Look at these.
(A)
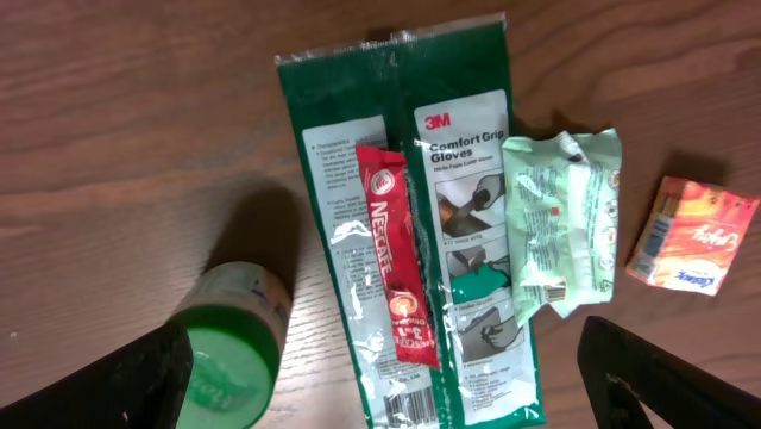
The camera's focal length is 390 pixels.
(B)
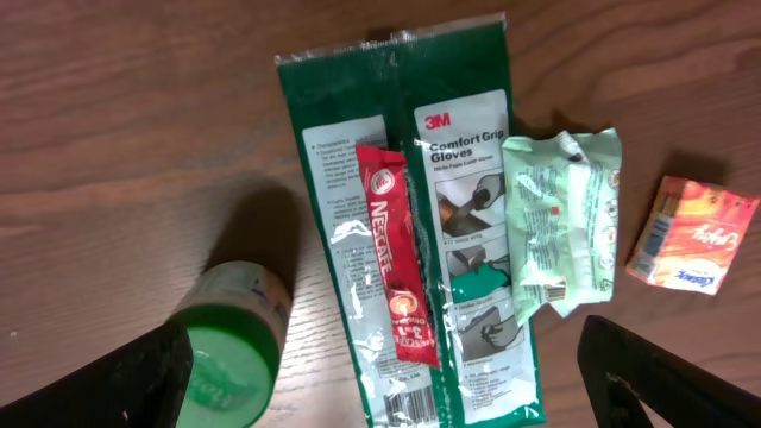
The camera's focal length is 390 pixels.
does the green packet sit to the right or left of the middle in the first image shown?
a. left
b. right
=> b
